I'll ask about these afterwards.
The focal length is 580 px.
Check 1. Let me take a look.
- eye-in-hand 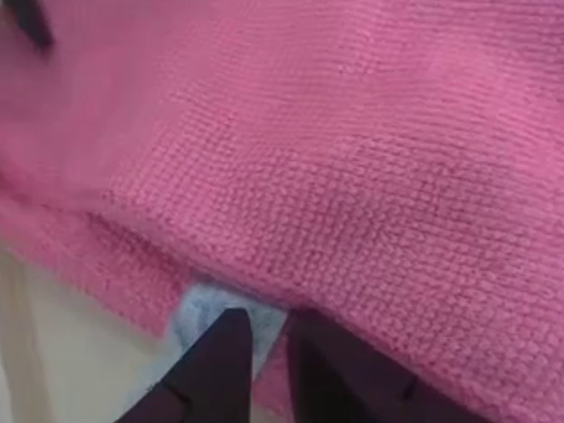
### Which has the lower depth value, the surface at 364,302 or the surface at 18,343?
The surface at 364,302

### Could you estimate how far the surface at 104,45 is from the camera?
13.6 cm

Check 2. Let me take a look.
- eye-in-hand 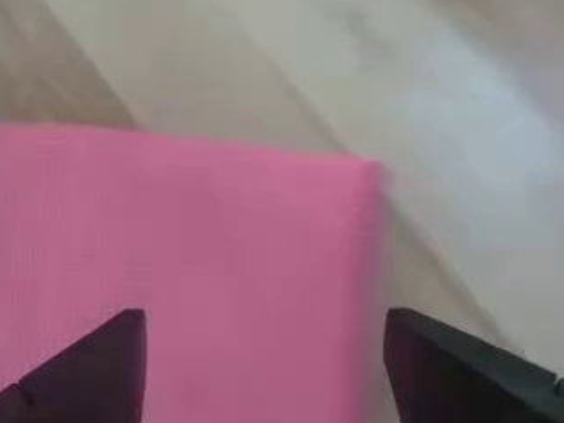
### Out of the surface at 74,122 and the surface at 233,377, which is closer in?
The surface at 233,377

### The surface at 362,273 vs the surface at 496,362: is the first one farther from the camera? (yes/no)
Yes

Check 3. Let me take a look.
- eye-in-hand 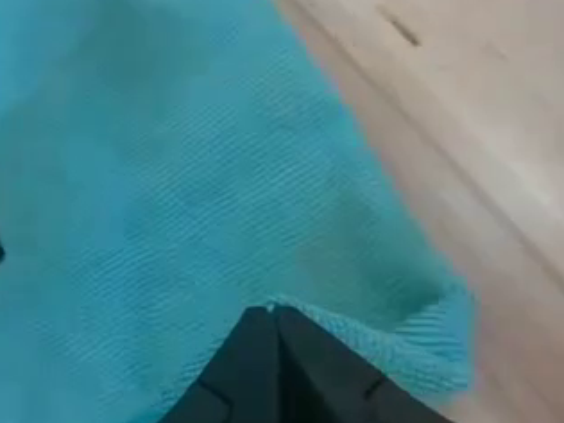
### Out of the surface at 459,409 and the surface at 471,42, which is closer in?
The surface at 459,409

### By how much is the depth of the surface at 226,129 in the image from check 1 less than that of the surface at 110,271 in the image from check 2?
4.2 cm

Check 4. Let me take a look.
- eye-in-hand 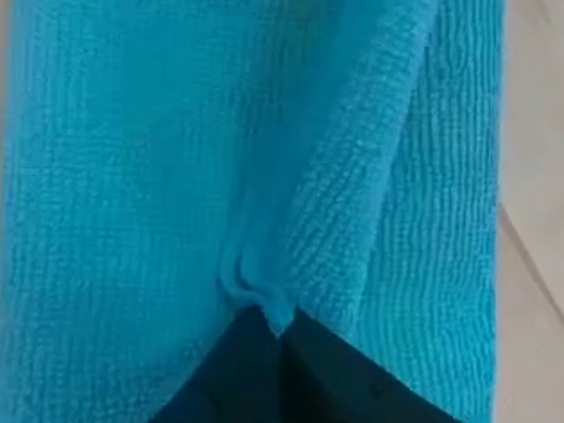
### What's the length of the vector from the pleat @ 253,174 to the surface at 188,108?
2.0 cm

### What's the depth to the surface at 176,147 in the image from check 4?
12.5 cm

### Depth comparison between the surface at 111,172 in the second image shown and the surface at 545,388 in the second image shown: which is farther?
The surface at 111,172 in the second image shown

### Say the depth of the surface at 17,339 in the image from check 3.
17.7 cm

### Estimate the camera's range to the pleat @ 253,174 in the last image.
12.9 cm

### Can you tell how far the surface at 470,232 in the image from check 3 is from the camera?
16.1 cm

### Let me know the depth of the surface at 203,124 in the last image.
12.7 cm

